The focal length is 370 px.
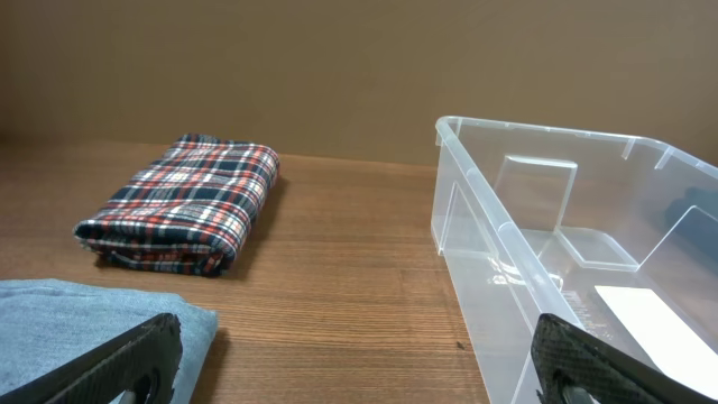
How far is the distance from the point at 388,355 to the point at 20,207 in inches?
17.78

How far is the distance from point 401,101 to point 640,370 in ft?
1.80

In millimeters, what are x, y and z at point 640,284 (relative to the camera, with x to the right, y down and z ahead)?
(309, 90, 398)

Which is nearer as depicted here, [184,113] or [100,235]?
[100,235]

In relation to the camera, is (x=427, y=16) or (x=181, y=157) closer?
(x=181, y=157)

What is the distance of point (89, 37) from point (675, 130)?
3.093 feet

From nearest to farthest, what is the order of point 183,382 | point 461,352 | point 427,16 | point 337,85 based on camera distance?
point 183,382
point 461,352
point 427,16
point 337,85

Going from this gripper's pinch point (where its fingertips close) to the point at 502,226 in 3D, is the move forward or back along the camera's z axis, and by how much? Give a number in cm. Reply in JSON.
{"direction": "forward", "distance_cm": 13.3}

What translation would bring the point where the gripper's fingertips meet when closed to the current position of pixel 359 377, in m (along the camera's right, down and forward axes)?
(0.001, 0.098, 0.178)

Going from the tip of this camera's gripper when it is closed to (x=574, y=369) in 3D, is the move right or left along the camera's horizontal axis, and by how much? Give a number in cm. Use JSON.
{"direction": "right", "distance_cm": 4.7}

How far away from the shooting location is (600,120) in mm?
601

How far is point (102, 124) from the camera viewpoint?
1.933ft

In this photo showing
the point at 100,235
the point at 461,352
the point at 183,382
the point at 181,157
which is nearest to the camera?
the point at 183,382

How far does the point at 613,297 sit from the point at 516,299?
24.4cm

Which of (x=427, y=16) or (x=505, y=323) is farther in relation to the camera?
(x=427, y=16)

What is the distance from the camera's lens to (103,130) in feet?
1.95

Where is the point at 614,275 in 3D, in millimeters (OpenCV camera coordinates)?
(287, 82, 407)

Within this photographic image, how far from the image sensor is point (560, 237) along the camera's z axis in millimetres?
465

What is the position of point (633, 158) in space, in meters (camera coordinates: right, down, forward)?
(0.326, -0.053, 0.430)

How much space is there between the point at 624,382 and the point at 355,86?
54.8cm

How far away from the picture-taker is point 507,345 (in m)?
0.23

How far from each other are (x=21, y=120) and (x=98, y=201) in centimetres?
29.4

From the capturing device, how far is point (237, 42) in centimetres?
53.0

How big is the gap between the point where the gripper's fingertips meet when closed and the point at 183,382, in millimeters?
192

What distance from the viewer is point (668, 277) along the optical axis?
1.271 feet

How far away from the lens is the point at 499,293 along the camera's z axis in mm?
244

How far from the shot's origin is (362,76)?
559 millimetres
